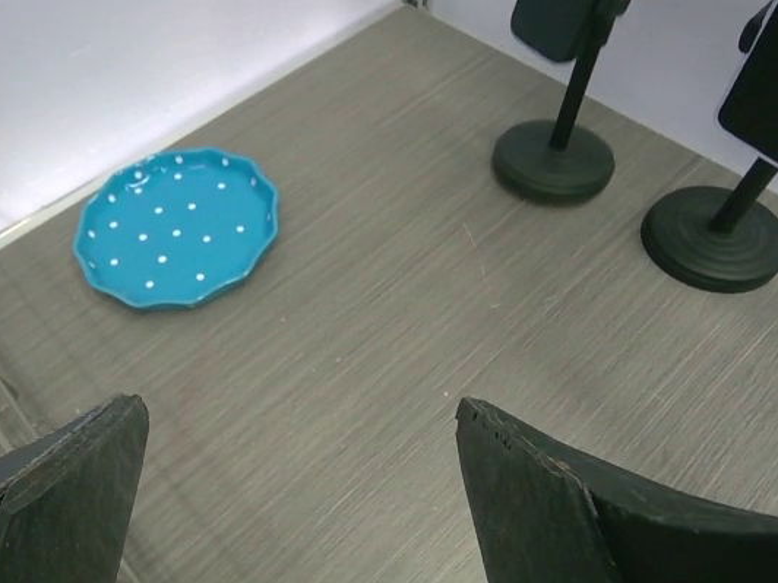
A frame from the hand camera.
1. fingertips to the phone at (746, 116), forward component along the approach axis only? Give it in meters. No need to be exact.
That'd be 0.29 m.
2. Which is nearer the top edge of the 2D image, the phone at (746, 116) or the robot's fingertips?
The phone at (746, 116) is closer to the top edge than the robot's fingertips.
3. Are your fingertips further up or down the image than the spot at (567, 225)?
The fingertips are further down in the image.
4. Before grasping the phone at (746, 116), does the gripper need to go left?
No
